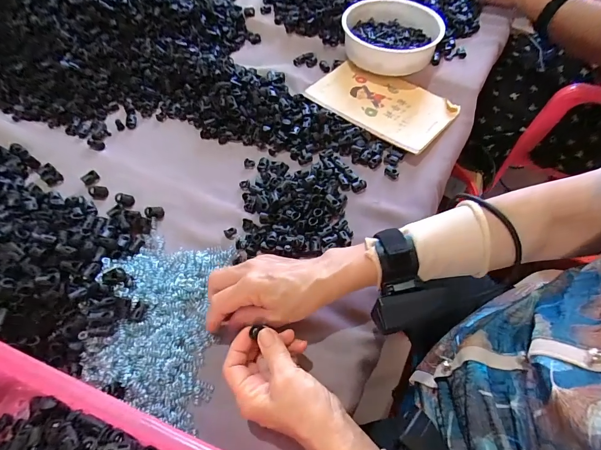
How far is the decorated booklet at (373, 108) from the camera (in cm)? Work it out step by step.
Endpoints: (323, 77), (440, 134)
Actual span ≈ 20.4 cm
Apparent span = √((440 - 323)² + (134 - 77)²) = 130 px
Focal length ≈ 330 px
Distance from the camera = focal length · actual span / apparent span = 330 · 20.4 / 130 = 51.8 cm
